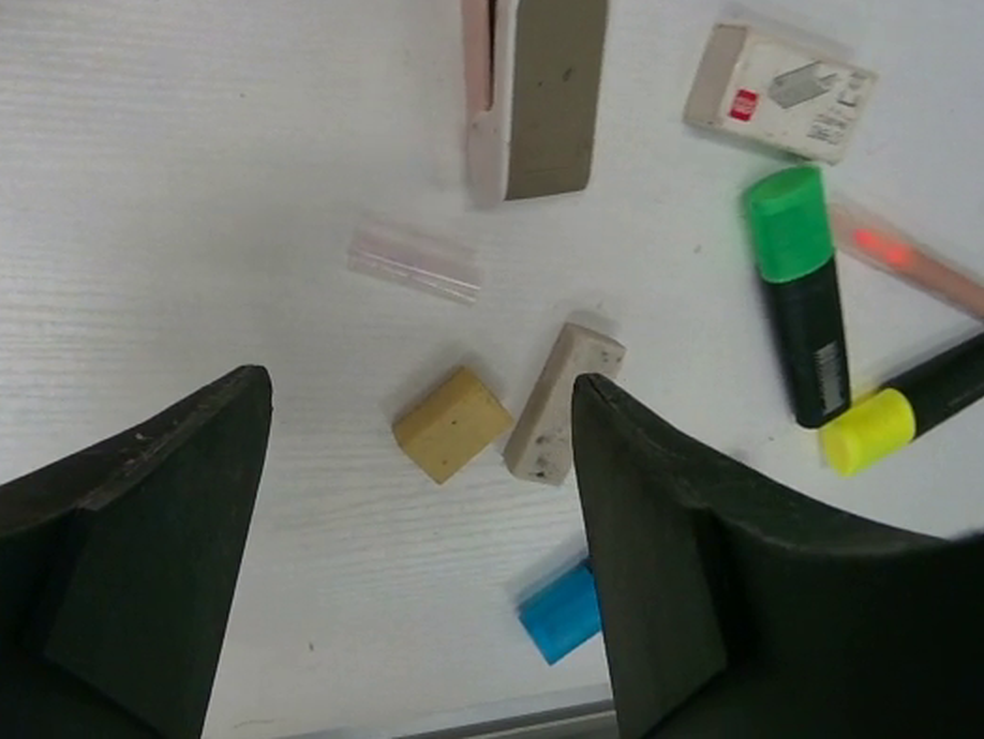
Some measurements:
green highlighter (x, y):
(799, 291)
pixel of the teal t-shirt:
no teal t-shirt visible
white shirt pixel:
no white shirt in view
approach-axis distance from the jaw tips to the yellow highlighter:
73 millimeters
